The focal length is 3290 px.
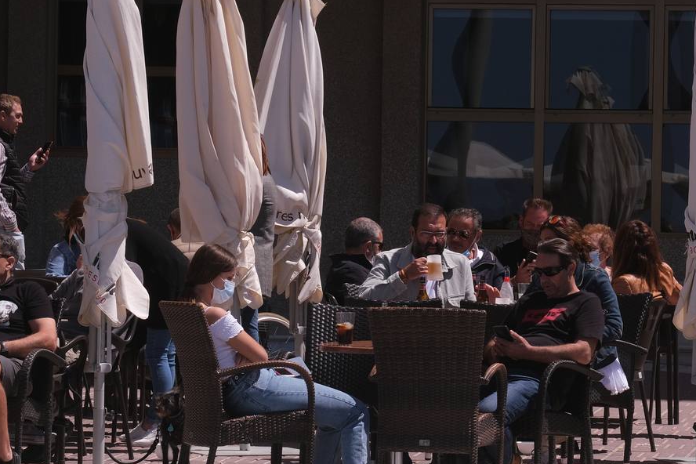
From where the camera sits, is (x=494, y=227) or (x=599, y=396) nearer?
(x=599, y=396)

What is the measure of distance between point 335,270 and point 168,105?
478 inches

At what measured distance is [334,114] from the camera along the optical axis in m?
32.5

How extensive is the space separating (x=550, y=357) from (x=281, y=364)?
160 cm

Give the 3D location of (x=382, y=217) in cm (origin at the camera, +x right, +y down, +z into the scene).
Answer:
(33, -14, 3222)

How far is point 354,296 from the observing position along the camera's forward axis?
64.5 feet

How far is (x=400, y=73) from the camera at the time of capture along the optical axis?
32.2 metres

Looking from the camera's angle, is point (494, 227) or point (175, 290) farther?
point (494, 227)

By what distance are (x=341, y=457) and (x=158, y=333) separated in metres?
4.45

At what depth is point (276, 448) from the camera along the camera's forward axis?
1500cm

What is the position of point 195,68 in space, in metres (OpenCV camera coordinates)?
(-0.88, -0.95, 19.06)

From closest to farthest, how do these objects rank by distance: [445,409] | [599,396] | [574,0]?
[445,409] → [599,396] → [574,0]

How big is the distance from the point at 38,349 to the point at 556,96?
17.0 meters

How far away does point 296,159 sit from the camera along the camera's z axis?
21.0 meters

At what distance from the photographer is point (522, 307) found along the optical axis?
16.3 m

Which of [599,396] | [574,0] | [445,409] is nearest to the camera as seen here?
[445,409]

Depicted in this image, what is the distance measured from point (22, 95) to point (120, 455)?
45.7 feet

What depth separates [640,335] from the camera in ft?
64.4

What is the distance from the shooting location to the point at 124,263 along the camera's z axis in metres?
16.9

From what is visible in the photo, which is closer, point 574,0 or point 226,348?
point 226,348

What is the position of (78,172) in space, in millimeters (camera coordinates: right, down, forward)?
(-2654, -583, 32453)

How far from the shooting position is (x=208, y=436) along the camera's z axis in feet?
47.9

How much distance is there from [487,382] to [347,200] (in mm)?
18139
